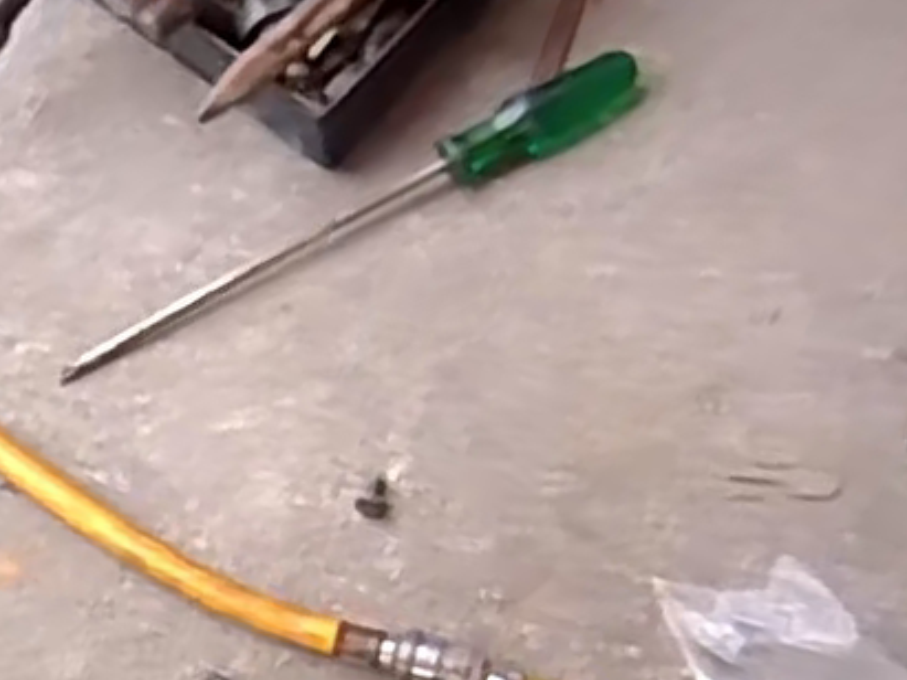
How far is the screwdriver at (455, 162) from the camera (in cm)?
68.4
